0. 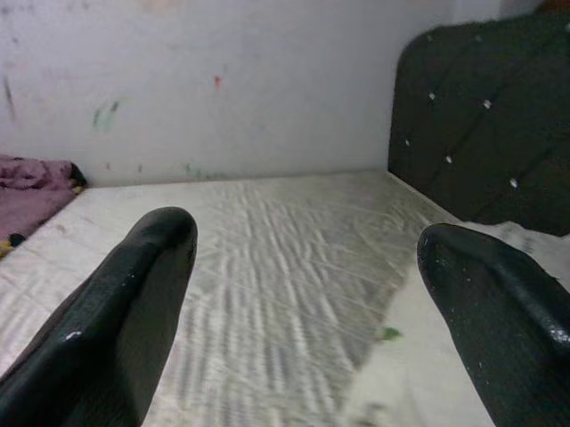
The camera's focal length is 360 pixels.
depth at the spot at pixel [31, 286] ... 81 centimetres
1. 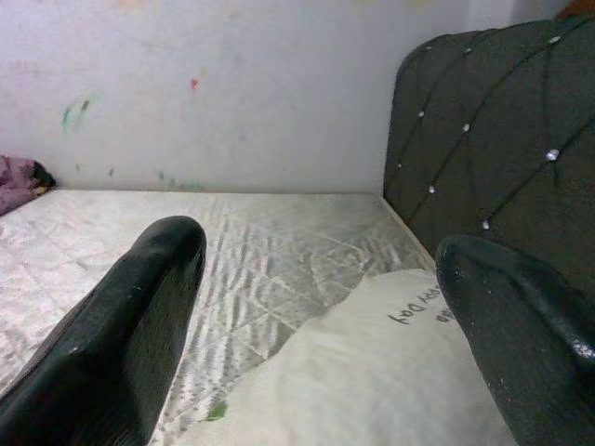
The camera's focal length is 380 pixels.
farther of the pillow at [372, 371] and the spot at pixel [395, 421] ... the pillow at [372, 371]
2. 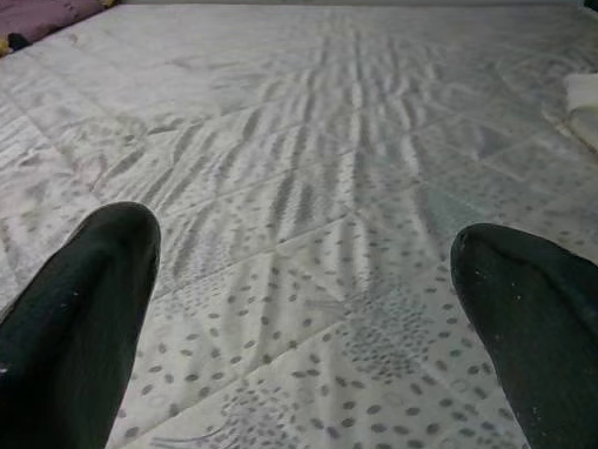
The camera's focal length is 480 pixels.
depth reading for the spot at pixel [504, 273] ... 8 centimetres
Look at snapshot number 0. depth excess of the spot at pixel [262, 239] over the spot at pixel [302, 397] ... 45 centimetres
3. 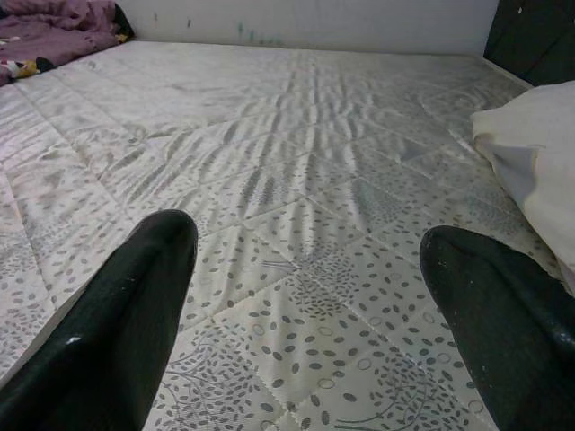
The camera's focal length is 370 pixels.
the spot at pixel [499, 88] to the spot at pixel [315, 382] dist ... 95 centimetres
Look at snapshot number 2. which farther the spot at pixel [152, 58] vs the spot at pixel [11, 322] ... the spot at pixel [152, 58]
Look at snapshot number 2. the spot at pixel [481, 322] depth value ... 9 centimetres
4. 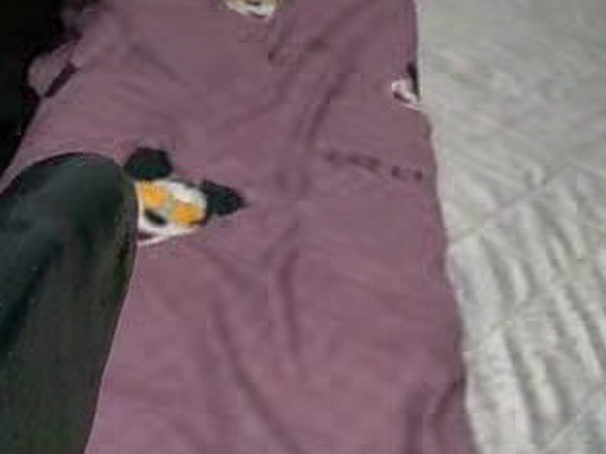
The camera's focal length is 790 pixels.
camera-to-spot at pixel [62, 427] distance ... 8 centimetres
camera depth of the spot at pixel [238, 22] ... 100 centimetres
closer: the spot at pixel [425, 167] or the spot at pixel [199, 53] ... the spot at pixel [425, 167]
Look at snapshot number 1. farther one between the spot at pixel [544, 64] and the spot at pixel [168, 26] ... the spot at pixel [168, 26]
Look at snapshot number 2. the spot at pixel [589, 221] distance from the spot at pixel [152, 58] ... 76 centimetres
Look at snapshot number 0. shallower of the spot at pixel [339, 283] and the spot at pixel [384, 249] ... the spot at pixel [339, 283]
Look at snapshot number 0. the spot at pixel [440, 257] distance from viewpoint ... 9 centimetres
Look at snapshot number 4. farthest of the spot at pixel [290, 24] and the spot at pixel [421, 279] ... the spot at pixel [290, 24]
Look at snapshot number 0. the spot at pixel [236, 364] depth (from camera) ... 60 centimetres
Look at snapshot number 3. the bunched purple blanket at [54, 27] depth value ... 122 centimetres
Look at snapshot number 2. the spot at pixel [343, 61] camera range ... 86 centimetres
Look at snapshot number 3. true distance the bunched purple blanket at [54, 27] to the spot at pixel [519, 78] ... 146 centimetres
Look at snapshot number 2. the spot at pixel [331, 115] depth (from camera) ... 66 centimetres
